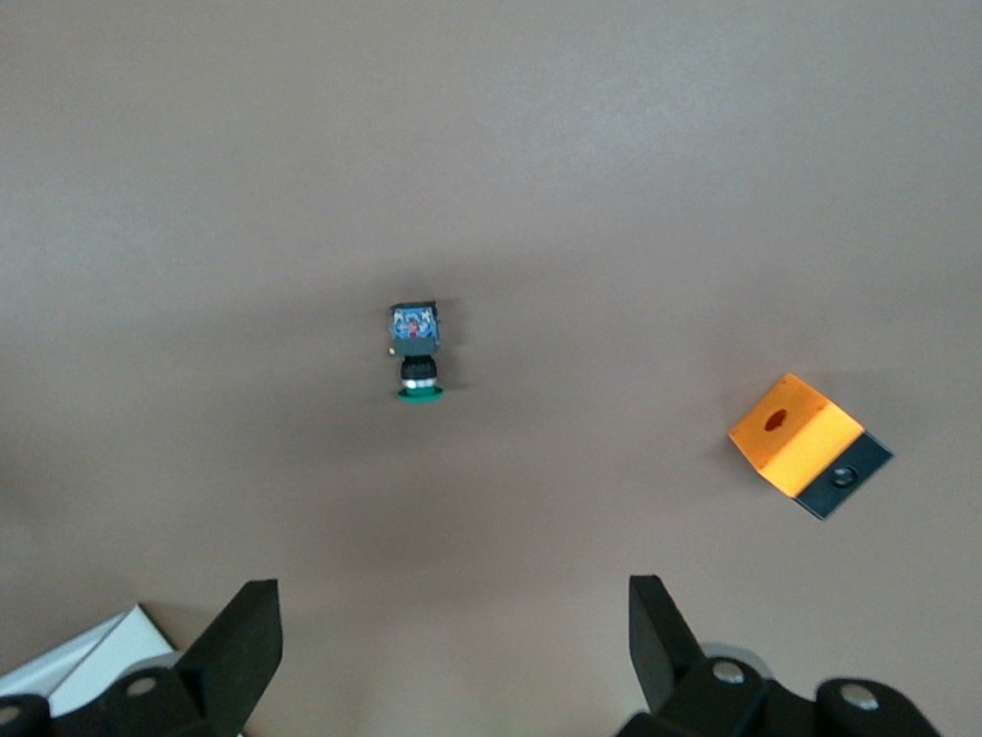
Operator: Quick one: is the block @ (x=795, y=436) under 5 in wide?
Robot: Yep.
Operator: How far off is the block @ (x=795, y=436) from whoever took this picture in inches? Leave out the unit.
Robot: 16.6
